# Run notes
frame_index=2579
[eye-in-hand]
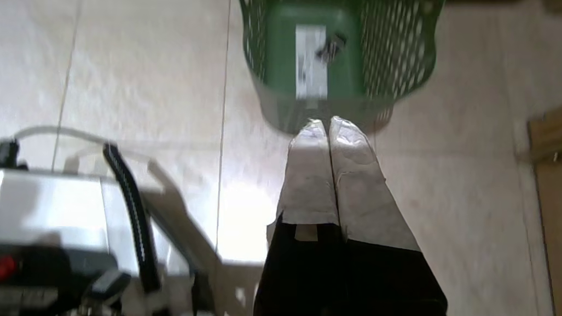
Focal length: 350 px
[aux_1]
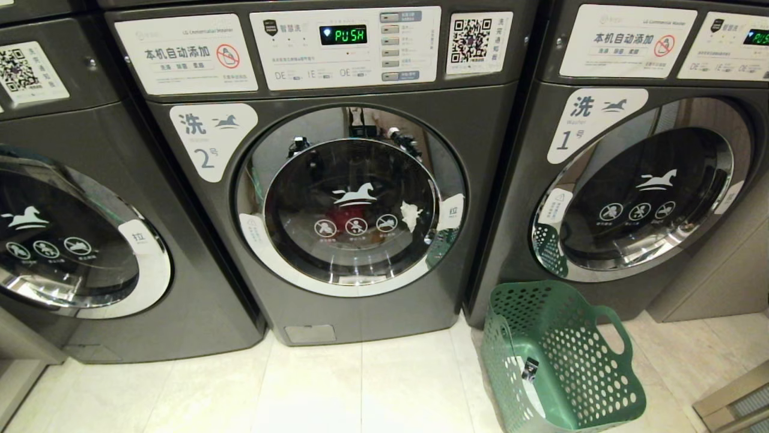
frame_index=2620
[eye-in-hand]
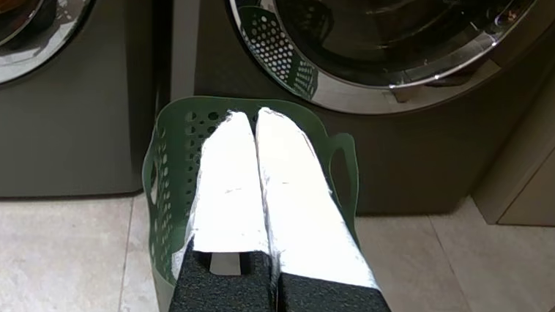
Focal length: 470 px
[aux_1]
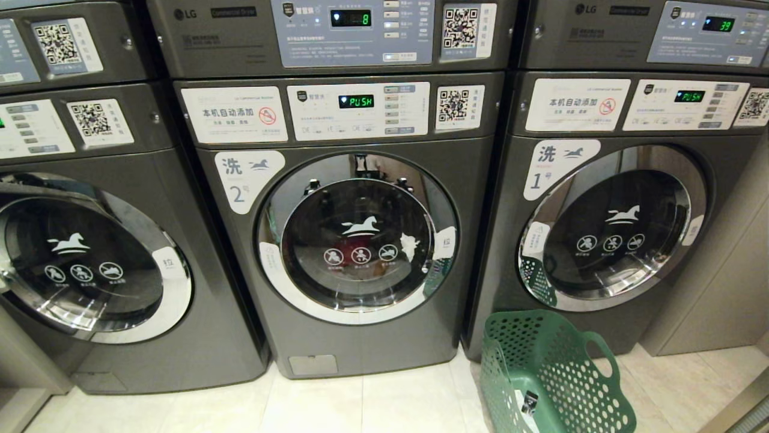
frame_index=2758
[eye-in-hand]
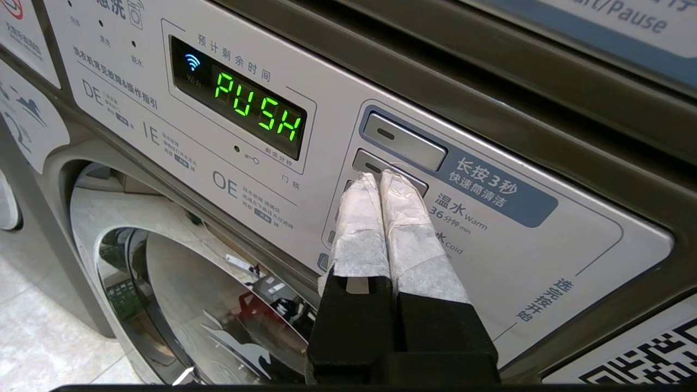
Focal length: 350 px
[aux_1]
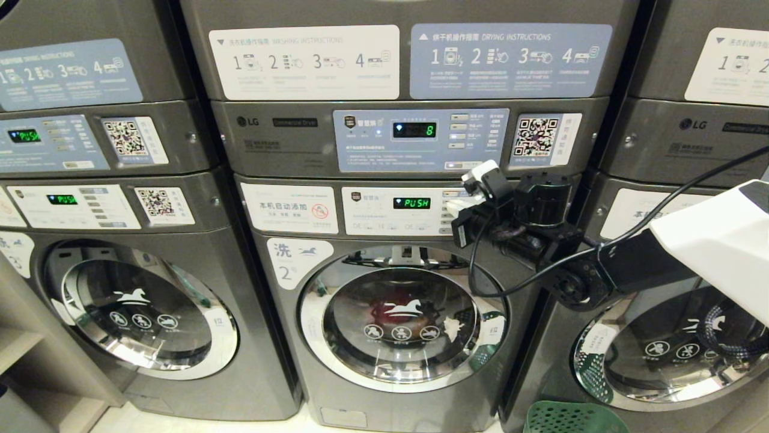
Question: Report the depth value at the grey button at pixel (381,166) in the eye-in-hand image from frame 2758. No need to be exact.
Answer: That's 127 millimeters.

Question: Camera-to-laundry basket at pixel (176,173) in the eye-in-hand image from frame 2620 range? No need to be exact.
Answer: About 862 millimeters from the camera.

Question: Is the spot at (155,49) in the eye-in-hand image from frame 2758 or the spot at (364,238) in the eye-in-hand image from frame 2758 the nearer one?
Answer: Looks like the spot at (364,238) in the eye-in-hand image from frame 2758.

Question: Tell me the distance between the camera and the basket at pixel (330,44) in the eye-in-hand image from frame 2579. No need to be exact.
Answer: Depth: 809 millimeters.

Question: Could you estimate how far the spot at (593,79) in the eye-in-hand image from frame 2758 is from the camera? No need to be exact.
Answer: Maybe 80 millimeters.

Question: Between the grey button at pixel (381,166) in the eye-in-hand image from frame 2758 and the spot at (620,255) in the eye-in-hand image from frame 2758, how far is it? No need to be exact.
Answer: Roughly 77 millimeters.

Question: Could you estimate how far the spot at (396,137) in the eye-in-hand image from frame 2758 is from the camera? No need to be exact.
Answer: I'd estimate 117 millimeters.

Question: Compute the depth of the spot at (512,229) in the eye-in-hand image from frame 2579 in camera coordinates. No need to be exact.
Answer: It's roughly 761 millimeters from the lens.

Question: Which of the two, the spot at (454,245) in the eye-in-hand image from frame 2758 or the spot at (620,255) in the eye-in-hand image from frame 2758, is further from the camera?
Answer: The spot at (454,245) in the eye-in-hand image from frame 2758 is the farther one.

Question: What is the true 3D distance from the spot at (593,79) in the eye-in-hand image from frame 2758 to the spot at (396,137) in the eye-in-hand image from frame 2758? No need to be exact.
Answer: approx 55 millimeters

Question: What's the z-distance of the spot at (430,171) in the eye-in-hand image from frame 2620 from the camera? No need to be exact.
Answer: Approximately 1021 millimeters.

